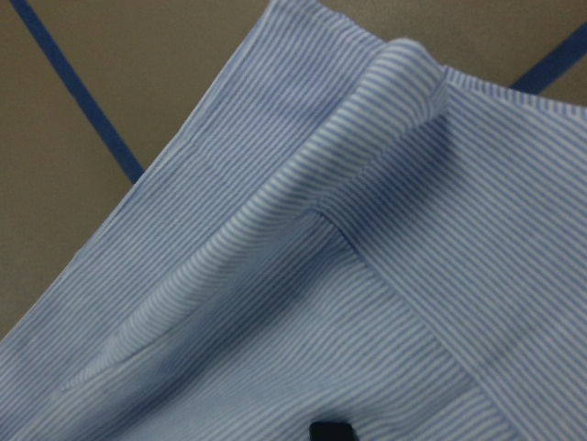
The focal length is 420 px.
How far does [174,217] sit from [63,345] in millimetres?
88

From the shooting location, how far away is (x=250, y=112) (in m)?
0.192

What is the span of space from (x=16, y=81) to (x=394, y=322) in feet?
0.864

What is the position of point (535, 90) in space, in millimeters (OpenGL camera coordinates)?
(96, 51, -169)

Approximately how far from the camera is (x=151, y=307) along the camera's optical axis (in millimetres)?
177

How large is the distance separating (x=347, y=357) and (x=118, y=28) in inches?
8.43

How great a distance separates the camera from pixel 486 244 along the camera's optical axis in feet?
0.502

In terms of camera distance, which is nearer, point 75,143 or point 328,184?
point 328,184

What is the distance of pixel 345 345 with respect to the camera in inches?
6.54

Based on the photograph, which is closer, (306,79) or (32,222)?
(306,79)

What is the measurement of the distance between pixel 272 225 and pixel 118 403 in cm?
10.8

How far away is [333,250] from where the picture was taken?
175 millimetres

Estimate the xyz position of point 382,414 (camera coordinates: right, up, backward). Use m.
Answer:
(0.032, -0.072, -0.156)

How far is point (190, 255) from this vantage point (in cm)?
19.8

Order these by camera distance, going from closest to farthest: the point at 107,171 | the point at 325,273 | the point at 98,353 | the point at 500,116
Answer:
1. the point at 500,116
2. the point at 325,273
3. the point at 98,353
4. the point at 107,171

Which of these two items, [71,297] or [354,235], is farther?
[71,297]

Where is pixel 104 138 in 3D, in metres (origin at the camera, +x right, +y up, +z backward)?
(-0.106, 0.045, -0.235)

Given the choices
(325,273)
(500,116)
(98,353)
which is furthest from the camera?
(98,353)

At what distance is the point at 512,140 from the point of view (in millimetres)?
152

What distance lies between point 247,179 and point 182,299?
59mm

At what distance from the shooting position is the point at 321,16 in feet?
0.600

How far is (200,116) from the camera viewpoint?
20.0 centimetres

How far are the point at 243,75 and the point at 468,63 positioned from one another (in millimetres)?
97
